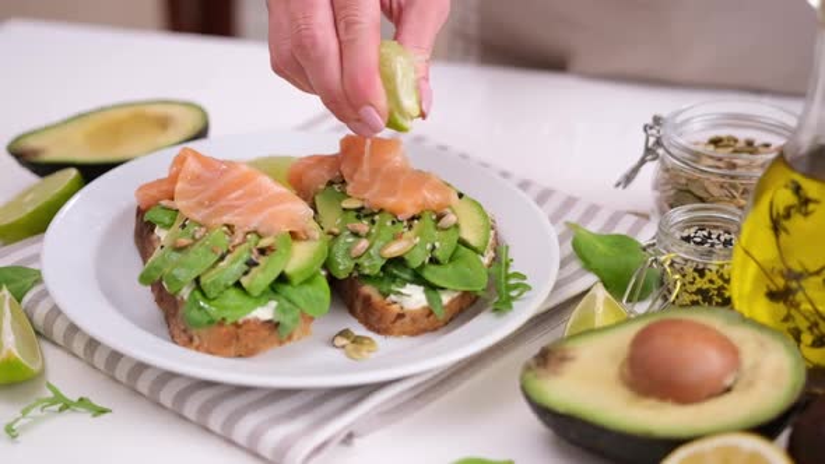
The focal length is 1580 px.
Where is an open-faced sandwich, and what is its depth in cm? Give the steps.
Position in the image: (397, 236)
Endpoints: (325, 155), (462, 309)
Span in the image = √((462 - 325)² + (309 - 155)²) = 206 px
Real span ≈ 9.6 cm
Distance from the camera = focal length × real span / span in the image = 1580 × 9.6 / 206 = 73.6 cm
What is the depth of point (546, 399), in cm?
61.9
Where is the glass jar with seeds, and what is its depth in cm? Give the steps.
Position in the image: (711, 153)
Endpoints: (618, 186), (794, 120)
Span in the image = √((794 - 618)² + (186 - 120)²) = 188 px
Real span ≈ 9.5 cm
Distance from the camera = focal length × real span / span in the image = 1580 × 9.5 / 188 = 79.8 cm
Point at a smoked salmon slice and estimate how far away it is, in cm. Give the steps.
Position in the image: (228, 196)
Endpoints: (140, 186), (312, 217)
Span in the image = √((312 - 140)² + (217 - 186)²) = 175 px
Real span ≈ 8.2 cm
Distance from the camera = focal length × real span / span in the image = 1580 × 8.2 / 175 = 74.0 cm
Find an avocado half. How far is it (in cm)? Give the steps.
Position in the image: (109, 136)
Endpoints: (13, 155), (207, 115)
Span in the image = √((207 - 13)² + (155 - 115)²) = 198 px
Real span ≈ 11.2 cm
Distance from the camera = focal length × real span / span in the image = 1580 × 11.2 / 198 = 89.4 cm
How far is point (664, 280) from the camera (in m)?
0.715
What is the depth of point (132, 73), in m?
1.052
